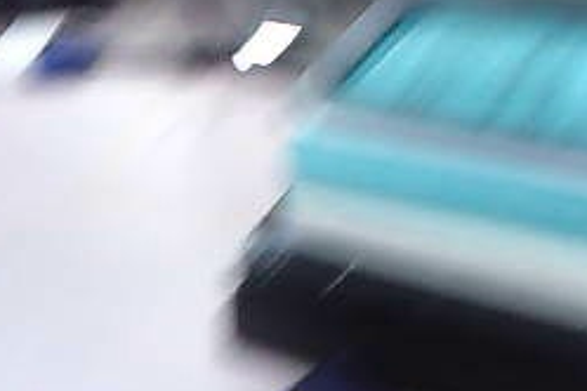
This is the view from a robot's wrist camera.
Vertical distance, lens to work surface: 36 centimeters.
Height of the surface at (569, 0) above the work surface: 10 centimeters.
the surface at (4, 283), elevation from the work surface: 0 centimeters.
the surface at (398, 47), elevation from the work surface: 10 centimeters.
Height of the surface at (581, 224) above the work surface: 8 centimeters.
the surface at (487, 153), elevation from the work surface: 10 centimeters.
